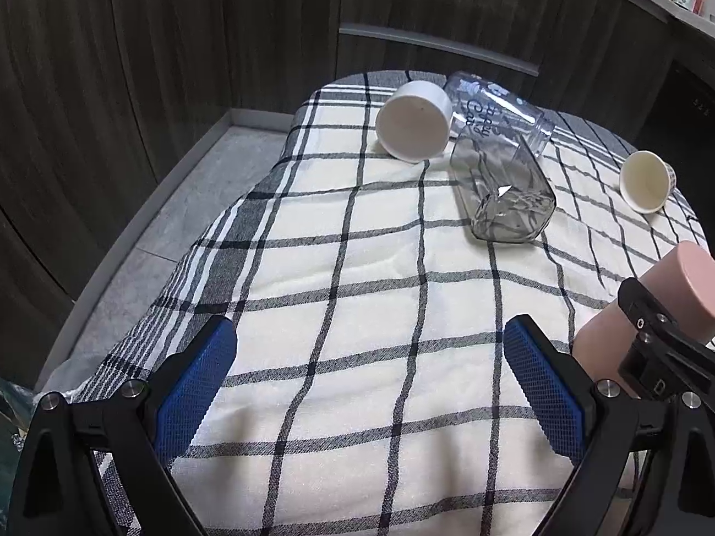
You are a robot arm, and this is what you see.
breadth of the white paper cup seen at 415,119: 6.7 centimetres.
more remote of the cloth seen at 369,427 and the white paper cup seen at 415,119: The white paper cup.
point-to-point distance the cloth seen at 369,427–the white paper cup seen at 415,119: 24.9 centimetres.
